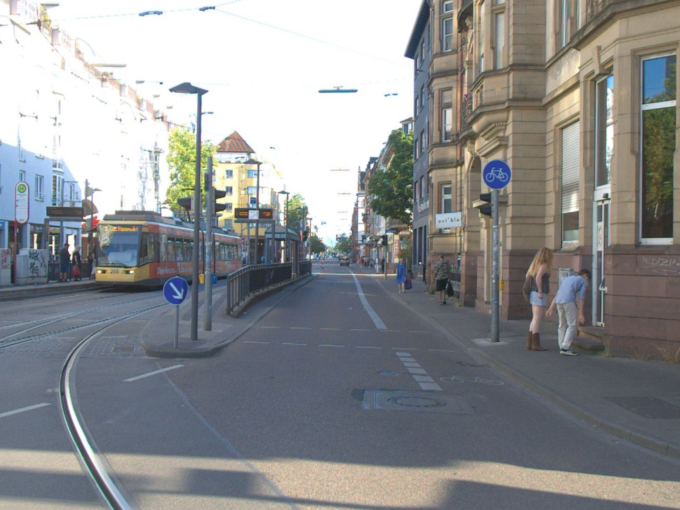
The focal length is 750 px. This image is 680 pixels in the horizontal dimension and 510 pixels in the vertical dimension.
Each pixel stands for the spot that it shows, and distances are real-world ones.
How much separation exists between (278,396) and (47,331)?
26.5 feet

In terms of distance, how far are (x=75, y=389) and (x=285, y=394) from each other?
7.04ft

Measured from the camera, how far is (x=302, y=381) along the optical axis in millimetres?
8810

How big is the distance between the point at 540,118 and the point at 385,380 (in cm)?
1254

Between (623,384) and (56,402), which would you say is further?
(623,384)

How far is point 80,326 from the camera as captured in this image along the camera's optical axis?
15258 mm

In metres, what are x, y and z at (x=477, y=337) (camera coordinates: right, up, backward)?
(3.05, -1.74, -16.74)

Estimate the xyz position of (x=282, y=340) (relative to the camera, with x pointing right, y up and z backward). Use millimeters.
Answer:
(-1085, -1528, -14263)

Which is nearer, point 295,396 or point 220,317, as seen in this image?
point 295,396

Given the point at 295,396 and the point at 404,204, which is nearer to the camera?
the point at 295,396

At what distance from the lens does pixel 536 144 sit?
19999 millimetres

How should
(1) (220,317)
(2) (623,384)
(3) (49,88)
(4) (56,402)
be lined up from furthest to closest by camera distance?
(3) (49,88), (1) (220,317), (2) (623,384), (4) (56,402)

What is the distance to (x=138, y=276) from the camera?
3240cm

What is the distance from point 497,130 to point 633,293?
9.60 meters

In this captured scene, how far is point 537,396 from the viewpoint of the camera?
8.74 m

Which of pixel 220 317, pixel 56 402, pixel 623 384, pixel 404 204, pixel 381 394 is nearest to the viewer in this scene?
pixel 56 402

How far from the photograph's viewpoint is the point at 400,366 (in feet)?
36.2

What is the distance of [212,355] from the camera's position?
36.2 feet

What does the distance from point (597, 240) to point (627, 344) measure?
243 cm

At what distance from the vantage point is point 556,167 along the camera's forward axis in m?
19.3

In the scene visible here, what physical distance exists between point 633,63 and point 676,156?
1.71 metres

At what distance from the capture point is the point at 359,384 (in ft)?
29.9

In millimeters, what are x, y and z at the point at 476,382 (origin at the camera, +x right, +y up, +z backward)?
(1753, -1560, -9673)
